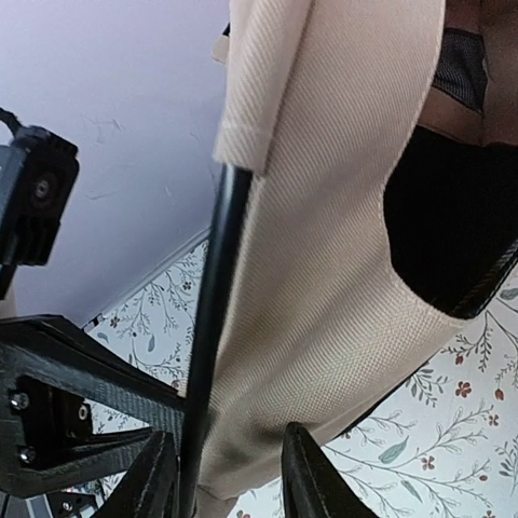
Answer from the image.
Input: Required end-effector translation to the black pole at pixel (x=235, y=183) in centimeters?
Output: Right by 0.1 centimeters, up by 7.1 centimeters and forward by 0.4 centimeters
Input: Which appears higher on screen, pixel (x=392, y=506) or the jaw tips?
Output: The jaw tips
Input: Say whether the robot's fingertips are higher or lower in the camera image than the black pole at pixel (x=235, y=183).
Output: Lower
